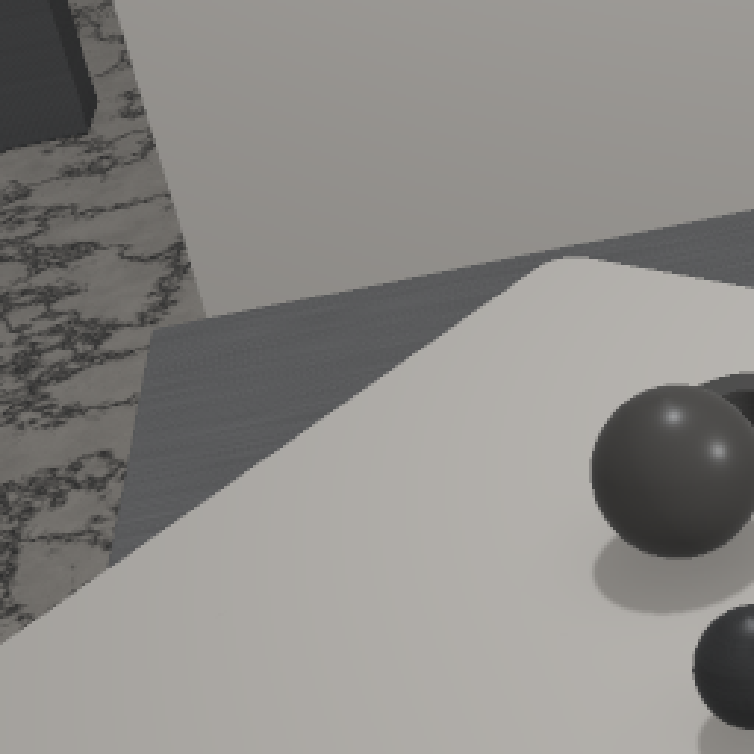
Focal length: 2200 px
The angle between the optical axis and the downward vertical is 64 degrees.
